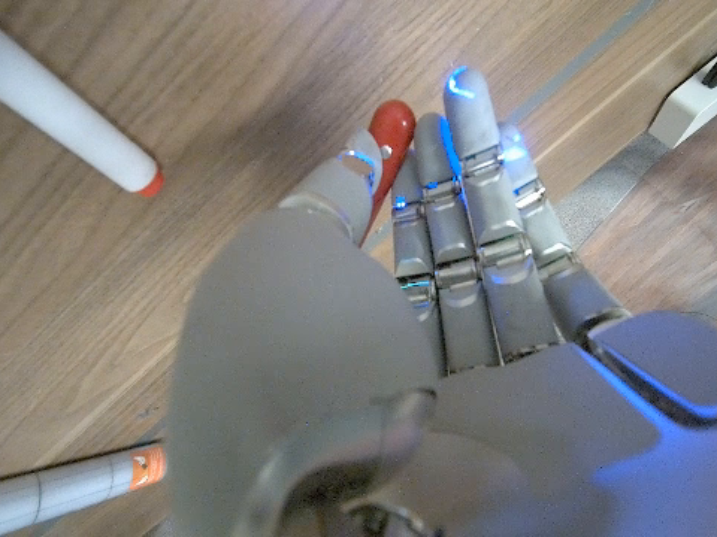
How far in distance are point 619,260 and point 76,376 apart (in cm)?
64.1

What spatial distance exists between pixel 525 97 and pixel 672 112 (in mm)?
312

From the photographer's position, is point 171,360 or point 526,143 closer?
point 171,360

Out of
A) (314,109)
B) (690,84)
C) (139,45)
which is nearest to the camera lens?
(139,45)

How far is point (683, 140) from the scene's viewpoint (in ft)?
1.429

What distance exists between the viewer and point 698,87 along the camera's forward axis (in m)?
0.394

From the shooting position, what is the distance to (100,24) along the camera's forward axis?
0.126m

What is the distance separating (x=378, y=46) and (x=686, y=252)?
537 mm

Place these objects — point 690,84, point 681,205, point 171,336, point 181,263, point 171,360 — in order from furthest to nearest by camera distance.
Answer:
point 681,205
point 690,84
point 171,360
point 171,336
point 181,263

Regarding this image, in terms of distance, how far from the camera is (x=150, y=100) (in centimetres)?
14.9

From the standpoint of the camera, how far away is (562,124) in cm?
33.4

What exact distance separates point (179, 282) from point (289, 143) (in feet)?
0.374

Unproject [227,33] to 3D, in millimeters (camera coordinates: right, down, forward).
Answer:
(-53, -89, 145)

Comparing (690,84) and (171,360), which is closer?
(171,360)

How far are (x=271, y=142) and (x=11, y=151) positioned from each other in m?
0.101

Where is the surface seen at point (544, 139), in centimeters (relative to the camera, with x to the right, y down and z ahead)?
(19.3, -12.3, 33.5)

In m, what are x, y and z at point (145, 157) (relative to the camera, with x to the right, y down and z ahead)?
(-0.092, -0.044, 0.153)

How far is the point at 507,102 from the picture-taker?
0.265m

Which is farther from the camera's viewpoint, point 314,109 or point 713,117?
point 713,117

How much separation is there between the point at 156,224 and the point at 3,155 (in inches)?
2.37

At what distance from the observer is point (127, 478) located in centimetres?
33.4

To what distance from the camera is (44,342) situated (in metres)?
0.210

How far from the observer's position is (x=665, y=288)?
1.468ft
